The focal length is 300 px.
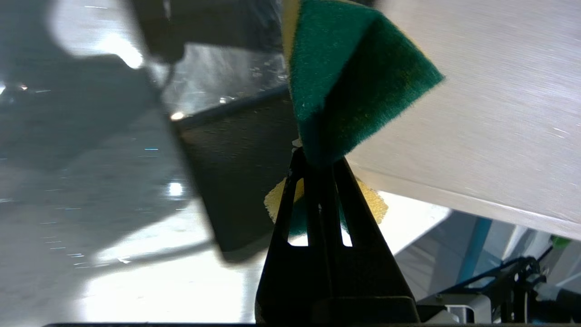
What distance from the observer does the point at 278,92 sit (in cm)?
37.6

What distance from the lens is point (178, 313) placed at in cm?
18.0

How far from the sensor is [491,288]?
50.3 cm

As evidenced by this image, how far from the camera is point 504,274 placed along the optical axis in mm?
538

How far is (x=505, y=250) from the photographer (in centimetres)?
55.0

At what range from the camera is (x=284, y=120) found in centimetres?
34.6

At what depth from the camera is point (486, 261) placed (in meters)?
0.58
